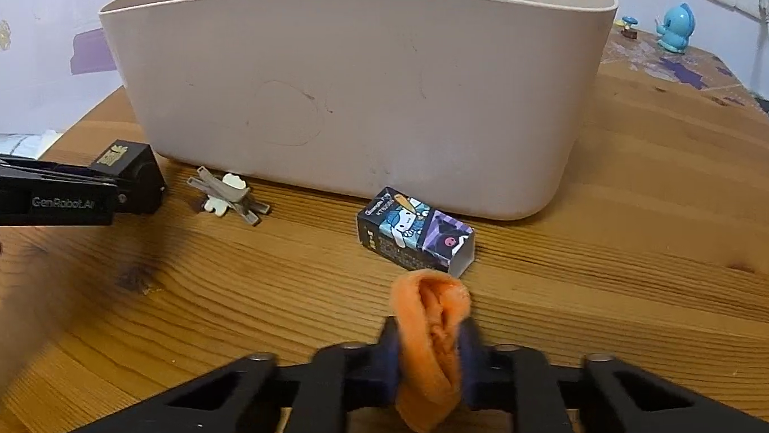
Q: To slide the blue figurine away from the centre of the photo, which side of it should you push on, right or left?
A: left
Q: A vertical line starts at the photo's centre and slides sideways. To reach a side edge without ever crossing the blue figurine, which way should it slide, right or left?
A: left
